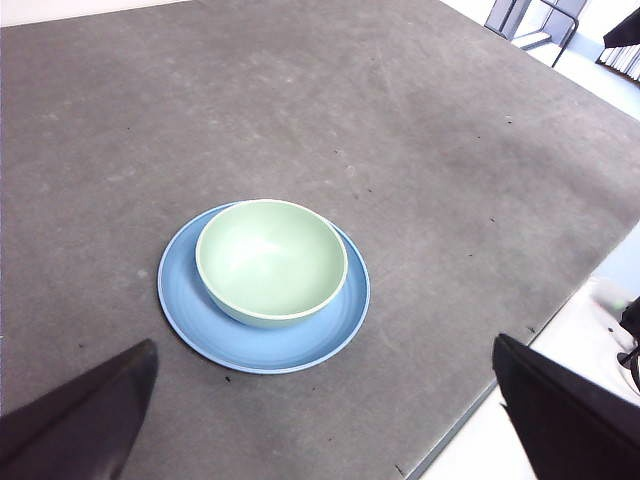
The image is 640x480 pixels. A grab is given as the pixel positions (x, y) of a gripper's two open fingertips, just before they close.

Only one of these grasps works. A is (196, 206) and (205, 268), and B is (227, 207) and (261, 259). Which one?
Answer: B

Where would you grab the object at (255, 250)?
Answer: [[180, 241], [250, 272]]

